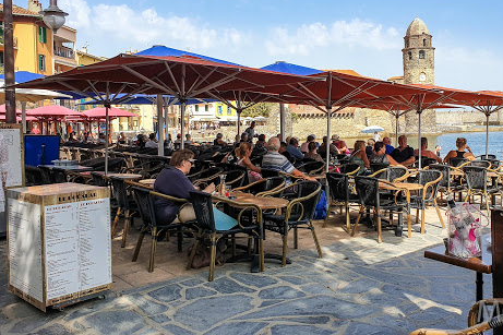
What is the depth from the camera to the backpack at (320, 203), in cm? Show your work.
Edges: (324, 190), (318, 219)
Actual size across the view ≈ 39.9 cm
Size in the image = √((324 - 318)² + (219 - 190)²) = 30 px
Focal length ≈ 490 px
Depth = focal length × actual size / size in the image = 490 × 39.9 / 30 = 651.7 cm
